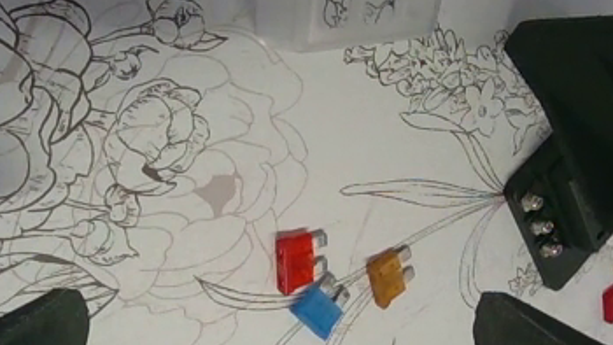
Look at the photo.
Operator: Are you pointing at the red fuse at pixel column 296, row 261 closely enough that the miss is under 0.03 m? True or false?
Robot: false
Operator: Would the tool's pointing direction hit within 0.047 m of the yellow fuse at pixel column 386, row 270? True or false?
Robot: false
